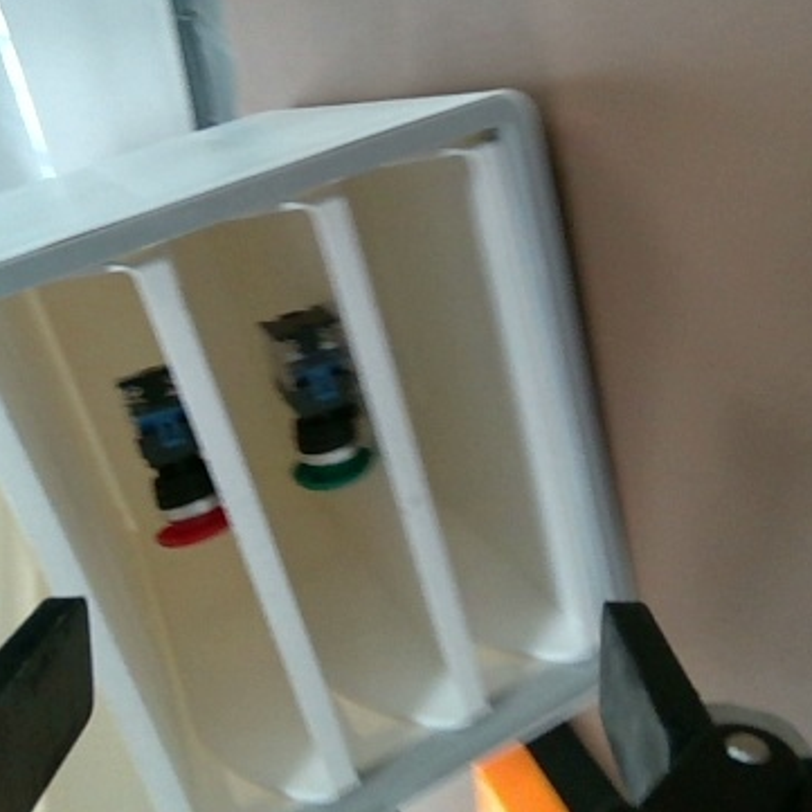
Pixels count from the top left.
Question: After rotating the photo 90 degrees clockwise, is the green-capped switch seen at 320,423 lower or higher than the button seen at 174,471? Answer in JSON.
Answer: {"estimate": "lower"}

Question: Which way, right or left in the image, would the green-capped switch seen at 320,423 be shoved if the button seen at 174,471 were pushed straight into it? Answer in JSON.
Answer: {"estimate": "right"}

